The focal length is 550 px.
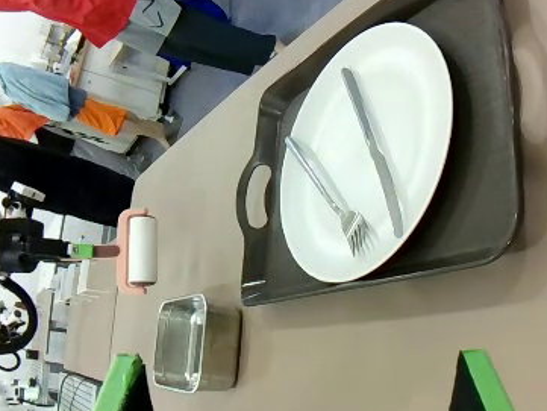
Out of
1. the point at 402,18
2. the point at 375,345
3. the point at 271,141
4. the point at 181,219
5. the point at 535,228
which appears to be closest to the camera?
the point at 535,228

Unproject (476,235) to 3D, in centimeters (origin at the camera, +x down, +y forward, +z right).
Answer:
(2.2, 39.0, 15.1)

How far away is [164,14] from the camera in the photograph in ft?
7.623

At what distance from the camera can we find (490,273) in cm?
37.5

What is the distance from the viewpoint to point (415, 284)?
1.442 ft

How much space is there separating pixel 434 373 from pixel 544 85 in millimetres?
234

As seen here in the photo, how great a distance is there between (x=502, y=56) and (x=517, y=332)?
204mm

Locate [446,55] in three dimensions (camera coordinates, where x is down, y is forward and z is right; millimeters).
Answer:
(-135, 460, 152)

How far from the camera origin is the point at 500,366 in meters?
0.345

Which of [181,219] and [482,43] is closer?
[482,43]

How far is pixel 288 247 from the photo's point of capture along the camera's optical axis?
575mm

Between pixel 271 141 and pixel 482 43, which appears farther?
pixel 271 141

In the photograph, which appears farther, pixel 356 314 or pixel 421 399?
pixel 356 314

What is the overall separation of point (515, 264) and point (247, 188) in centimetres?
40.3

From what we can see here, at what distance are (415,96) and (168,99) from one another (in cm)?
468.6

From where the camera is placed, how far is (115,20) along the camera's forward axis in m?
2.214

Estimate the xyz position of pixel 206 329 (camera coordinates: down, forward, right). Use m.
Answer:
(0.148, 0.646, -0.081)

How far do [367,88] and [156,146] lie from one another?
4.823 m

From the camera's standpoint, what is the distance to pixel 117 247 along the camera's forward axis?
85.2 centimetres

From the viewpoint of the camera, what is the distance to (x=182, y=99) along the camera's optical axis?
14.967 ft

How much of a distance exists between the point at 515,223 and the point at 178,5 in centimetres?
228.1

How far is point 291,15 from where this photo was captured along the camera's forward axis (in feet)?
9.540

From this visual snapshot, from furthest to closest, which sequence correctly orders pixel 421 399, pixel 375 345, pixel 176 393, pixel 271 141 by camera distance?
pixel 176 393 > pixel 271 141 > pixel 375 345 > pixel 421 399
